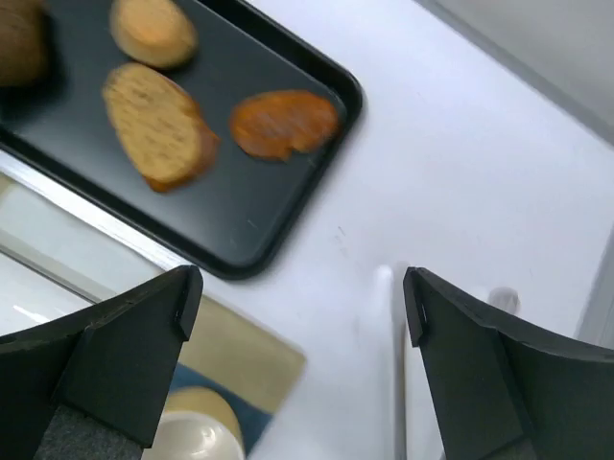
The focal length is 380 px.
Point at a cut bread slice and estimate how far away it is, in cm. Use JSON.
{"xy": [158, 125], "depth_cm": 33.1}
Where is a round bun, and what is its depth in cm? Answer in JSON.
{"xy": [153, 31], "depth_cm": 32.9}
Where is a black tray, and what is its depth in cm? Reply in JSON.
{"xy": [251, 203], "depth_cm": 35.9}
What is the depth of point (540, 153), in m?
0.444
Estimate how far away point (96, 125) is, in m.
0.340
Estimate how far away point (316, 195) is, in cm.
37.4
